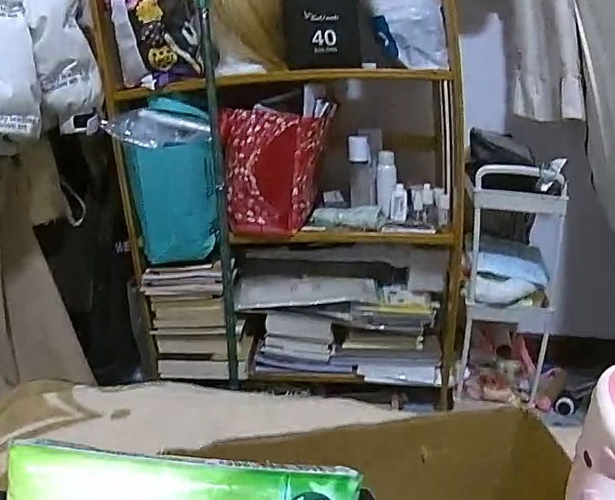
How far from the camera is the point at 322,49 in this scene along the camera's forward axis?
0.97 m

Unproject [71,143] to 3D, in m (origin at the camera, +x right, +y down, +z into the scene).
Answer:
(-0.524, -0.264, 1.113)

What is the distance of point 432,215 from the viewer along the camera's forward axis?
1.10m

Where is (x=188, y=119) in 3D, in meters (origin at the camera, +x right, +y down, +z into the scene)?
(-0.214, -0.254, 0.975)

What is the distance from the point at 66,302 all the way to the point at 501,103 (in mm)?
1126

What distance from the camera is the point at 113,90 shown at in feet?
3.19

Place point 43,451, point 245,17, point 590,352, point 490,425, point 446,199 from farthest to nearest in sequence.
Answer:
point 590,352, point 446,199, point 245,17, point 490,425, point 43,451

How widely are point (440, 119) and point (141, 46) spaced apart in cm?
65.6

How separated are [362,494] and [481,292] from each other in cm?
98.6

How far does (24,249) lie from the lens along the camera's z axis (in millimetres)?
978

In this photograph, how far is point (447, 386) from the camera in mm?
1122

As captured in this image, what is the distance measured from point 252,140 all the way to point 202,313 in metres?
0.37

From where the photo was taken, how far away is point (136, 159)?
3.172 feet

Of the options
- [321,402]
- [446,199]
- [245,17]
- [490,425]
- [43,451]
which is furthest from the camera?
[446,199]

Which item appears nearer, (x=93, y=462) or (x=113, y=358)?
(x=93, y=462)

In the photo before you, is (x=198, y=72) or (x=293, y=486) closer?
(x=293, y=486)

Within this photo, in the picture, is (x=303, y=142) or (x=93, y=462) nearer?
(x=93, y=462)

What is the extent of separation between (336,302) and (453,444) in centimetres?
81.6

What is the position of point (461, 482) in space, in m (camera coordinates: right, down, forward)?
(0.114, 0.152, 0.330)

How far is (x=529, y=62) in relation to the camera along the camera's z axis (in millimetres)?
1037

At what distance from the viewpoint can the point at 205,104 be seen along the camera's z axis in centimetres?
100.5

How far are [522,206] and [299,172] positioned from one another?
17.23 inches

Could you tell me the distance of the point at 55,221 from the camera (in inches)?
42.01
